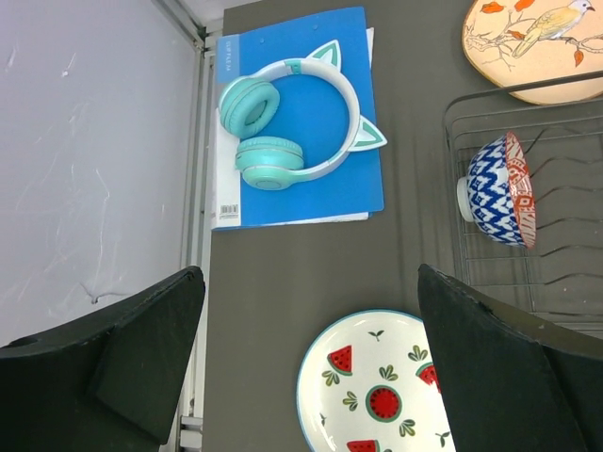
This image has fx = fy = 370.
Input: Should you shift left or right to be lined up with the bowl located at (495,195)?
Output: right
Input: Tell me how far into the scene the bowl located at (495,195) sits, measured from the camera. In inches, please. Leave out the unit.
Output: 13.0
Input: Find the left/right offset of the teal cat-ear headphones located at (268,162) relative to the tips of the gripper. In inches, please.
Output: left by 2.0
Input: Could you estimate how far the teal cat-ear headphones located at (268,162) is from the camera, in inches? Leave out the unit.
Output: 17.9
